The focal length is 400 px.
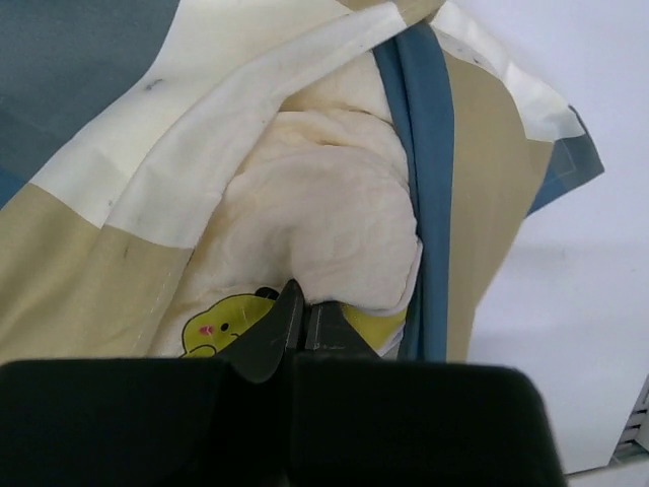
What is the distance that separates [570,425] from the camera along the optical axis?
53.6 centimetres

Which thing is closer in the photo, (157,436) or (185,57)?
(157,436)

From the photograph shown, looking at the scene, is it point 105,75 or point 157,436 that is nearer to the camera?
point 157,436

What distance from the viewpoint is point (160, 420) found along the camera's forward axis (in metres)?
0.029

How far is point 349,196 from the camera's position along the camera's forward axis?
16.8 cm

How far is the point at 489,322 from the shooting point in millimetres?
415

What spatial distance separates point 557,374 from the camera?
488 mm

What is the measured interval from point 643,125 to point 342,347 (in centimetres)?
46.6

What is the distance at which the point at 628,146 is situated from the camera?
39.6 cm

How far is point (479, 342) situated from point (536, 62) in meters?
0.275

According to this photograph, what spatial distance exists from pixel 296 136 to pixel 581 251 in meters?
0.381

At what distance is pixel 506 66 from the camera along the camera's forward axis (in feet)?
0.896

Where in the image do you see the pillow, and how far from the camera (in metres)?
(325, 218), 0.166 metres

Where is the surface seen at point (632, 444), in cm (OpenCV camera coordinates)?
(50.1, 32.7, 63.0)

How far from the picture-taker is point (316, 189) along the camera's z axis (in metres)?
0.171

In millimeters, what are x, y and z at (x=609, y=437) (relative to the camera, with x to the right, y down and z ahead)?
(430, 292, 583)

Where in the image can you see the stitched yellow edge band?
(374, 326)

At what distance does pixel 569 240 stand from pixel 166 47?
411 millimetres
